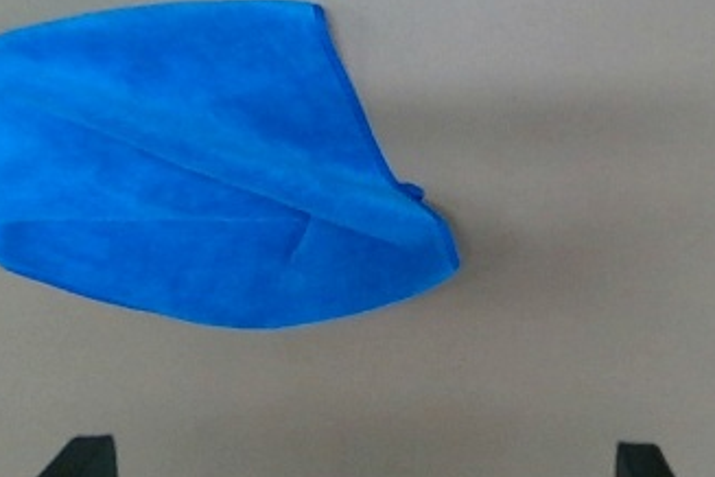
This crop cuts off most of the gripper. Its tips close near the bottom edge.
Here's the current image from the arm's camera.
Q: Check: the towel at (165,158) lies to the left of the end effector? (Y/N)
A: Y
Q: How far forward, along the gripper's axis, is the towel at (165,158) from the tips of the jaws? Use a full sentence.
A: Ignoring sideways offset, the towel at (165,158) is ahead of the fingertips along the tool axis by 0.305 m.
